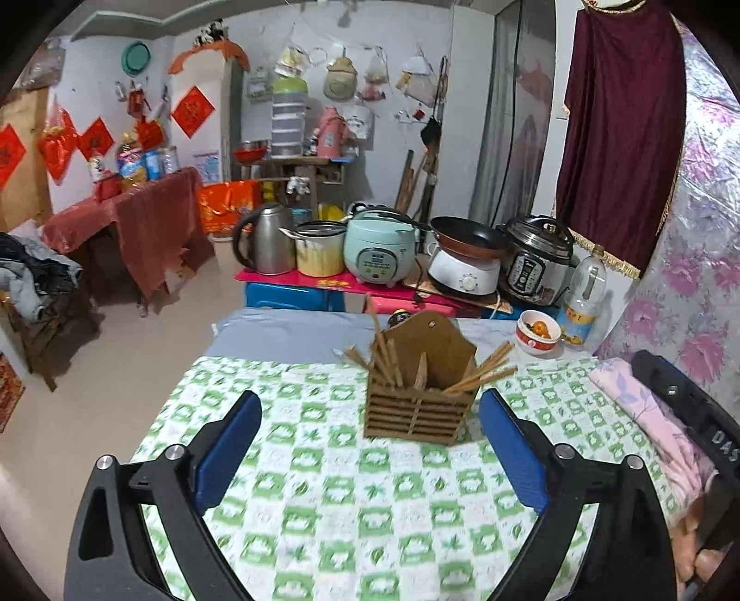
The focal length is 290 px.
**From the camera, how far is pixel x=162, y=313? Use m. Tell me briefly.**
Depth: 1.381 m.

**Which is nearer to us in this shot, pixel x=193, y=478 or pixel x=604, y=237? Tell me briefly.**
Pretty sure it's pixel x=193, y=478.

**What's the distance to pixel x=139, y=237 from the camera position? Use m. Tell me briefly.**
1.073 m or so.

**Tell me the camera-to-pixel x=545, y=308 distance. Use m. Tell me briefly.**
It's roughly 0.811 m from the lens.

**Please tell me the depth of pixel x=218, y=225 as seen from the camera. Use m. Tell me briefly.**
Its depth is about 1.616 m.

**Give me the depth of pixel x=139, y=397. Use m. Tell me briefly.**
Somewhere near 0.901 m.

